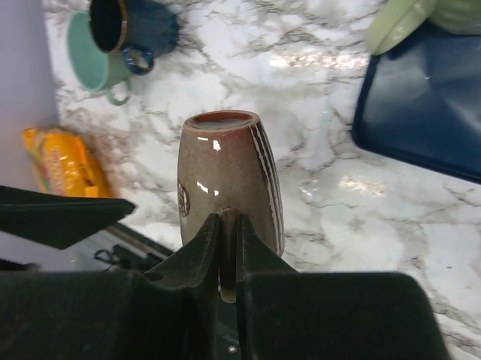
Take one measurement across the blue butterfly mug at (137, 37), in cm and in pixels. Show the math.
Real size ≈ 9.1 cm
Opposite edges: (93, 37), (177, 37)
Apparent size = 177 - 93 = 84 px
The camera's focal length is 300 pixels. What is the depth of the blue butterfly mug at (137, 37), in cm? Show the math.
Depth = focal length × real size / apparent size = 300 × 9.1 / 84 = 32.5 cm
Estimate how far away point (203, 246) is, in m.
0.099
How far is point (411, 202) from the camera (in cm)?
25.4
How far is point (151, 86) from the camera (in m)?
0.397
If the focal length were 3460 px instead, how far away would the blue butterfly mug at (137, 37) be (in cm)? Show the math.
Depth = focal length × real size / apparent size = 3460 × 9.1 / 84 = 374.8 cm
